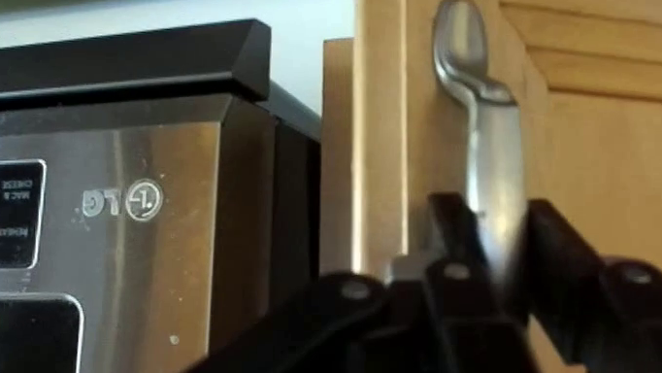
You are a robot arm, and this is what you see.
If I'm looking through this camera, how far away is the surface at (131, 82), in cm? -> 32.8cm
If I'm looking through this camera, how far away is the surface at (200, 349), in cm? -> 28.6cm
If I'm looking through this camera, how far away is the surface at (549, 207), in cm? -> 15.8cm
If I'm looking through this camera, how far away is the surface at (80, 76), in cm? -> 34.3cm
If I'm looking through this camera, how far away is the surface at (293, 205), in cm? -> 36.1cm
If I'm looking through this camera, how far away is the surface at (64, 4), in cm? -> 83.2cm
